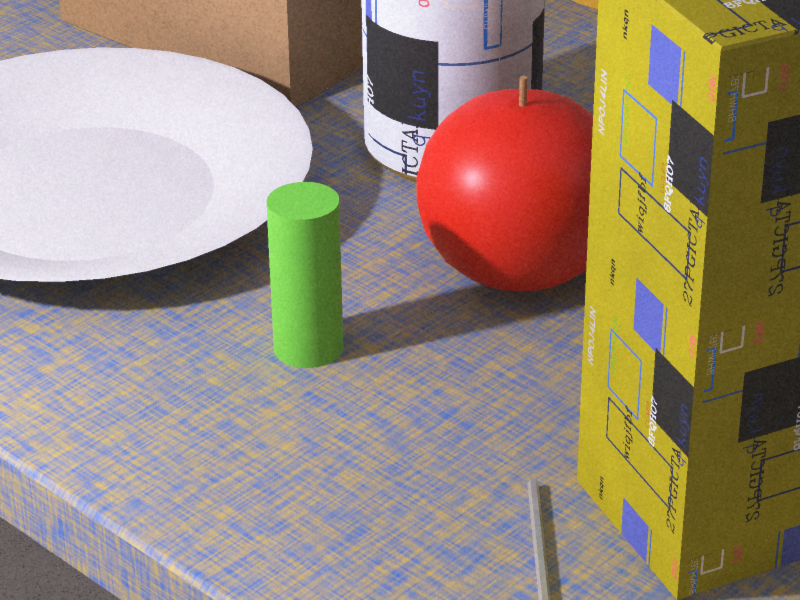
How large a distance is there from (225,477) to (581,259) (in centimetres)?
14.4

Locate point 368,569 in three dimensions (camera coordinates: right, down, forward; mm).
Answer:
(-9, 77, 639)

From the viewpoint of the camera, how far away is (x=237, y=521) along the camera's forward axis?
65.8cm

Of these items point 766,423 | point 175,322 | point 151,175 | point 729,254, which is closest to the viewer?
point 729,254

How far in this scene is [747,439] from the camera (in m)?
0.604

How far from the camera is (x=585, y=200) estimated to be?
0.723 meters

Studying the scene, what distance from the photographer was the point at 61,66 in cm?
86.1

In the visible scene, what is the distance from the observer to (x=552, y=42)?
910mm

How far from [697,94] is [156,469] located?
0.731 feet

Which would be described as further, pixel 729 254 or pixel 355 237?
pixel 355 237

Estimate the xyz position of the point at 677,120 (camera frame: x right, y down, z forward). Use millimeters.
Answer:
(69, -45, 558)

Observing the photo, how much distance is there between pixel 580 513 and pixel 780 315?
10.6 cm

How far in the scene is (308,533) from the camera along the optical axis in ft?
2.142

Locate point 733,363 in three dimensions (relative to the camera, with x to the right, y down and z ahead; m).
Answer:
(0.088, 0.017, 0.587)

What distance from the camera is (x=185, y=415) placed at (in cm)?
70.1

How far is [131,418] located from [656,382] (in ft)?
0.596

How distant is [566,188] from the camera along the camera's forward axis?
28.30 inches

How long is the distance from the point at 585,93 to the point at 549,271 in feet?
0.530

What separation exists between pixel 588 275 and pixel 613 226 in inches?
1.04

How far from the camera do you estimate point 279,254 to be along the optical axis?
0.701m

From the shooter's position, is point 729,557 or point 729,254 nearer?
point 729,254

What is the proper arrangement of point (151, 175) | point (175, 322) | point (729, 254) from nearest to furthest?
point (729, 254) → point (175, 322) → point (151, 175)
